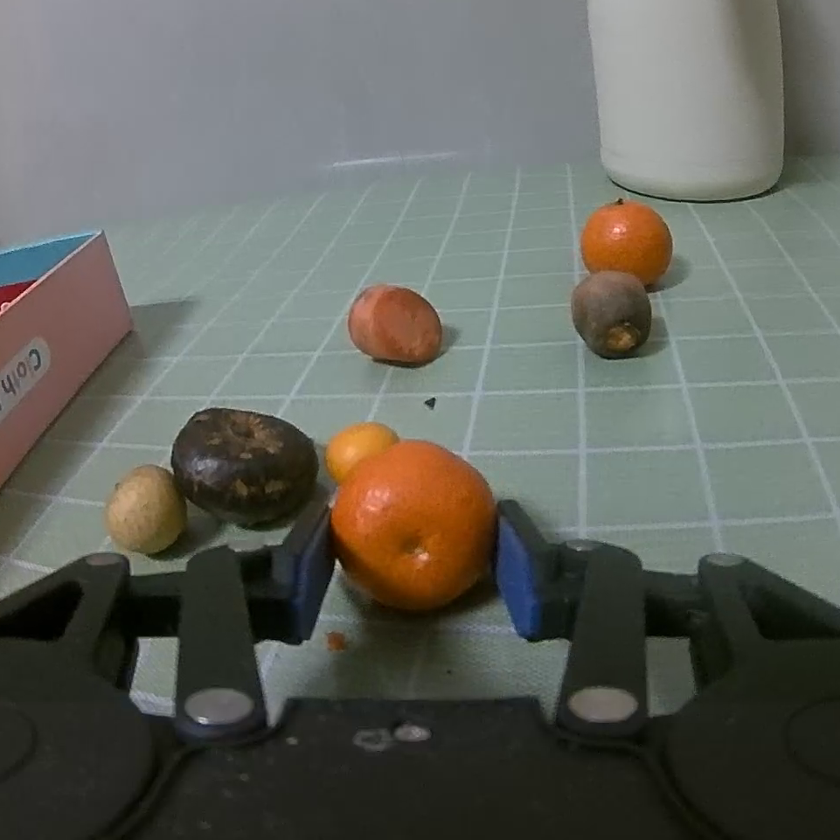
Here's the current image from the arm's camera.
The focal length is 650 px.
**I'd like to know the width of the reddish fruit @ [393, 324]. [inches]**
Around 1.5in, I'd say.

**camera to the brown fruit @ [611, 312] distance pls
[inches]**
Close to 8.8in.

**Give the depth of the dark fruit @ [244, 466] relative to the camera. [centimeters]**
17.8cm.

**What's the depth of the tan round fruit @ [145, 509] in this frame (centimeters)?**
It's about 17.2cm away.

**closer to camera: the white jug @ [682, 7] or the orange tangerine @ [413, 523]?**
That's the orange tangerine.

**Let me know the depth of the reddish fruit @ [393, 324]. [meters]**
Around 0.246m.

